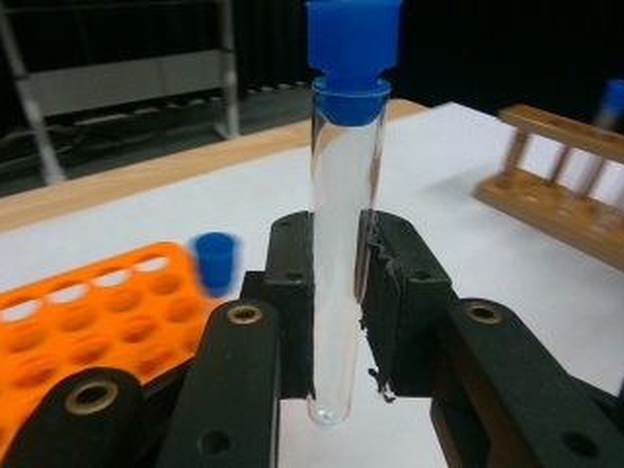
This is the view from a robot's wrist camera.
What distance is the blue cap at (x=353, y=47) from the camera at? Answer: 0.058 meters.
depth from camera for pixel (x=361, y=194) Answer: 0.072 meters.
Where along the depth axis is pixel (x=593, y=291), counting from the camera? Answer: 0.312 meters.
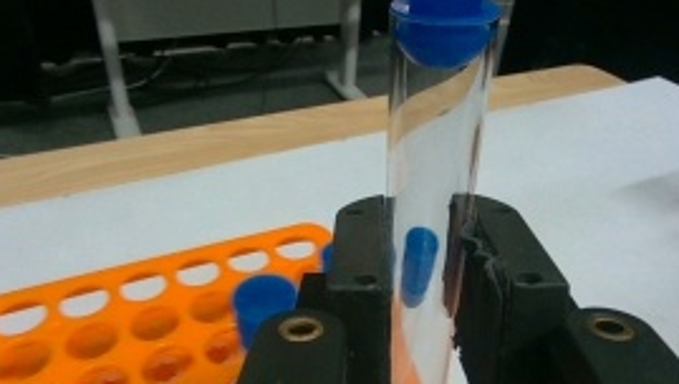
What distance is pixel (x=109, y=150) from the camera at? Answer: 0.441 meters.
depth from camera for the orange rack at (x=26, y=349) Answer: 0.200 meters.
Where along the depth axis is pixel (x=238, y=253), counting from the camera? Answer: 0.248 meters.
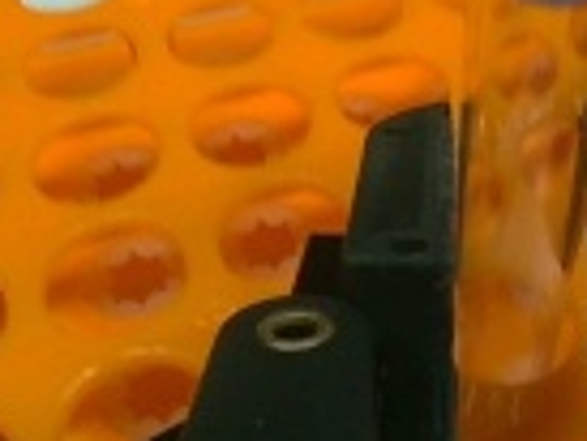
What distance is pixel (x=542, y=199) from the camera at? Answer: 0.080 meters.
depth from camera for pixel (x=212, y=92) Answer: 0.148 meters.
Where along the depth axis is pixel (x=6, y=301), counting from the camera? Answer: 0.128 meters.
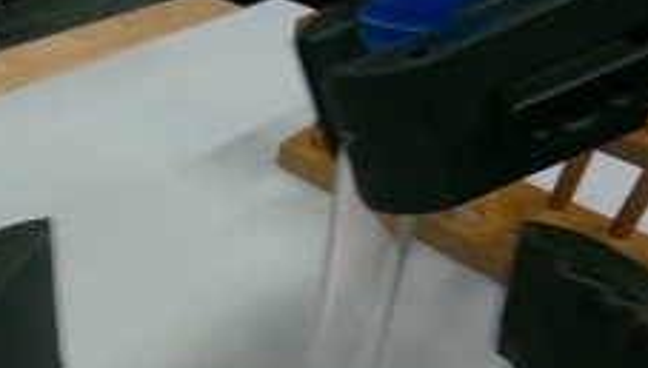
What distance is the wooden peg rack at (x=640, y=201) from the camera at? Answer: 0.307 meters.
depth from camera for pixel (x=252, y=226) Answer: 0.310 meters.
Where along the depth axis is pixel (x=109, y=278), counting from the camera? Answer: 0.265 meters.
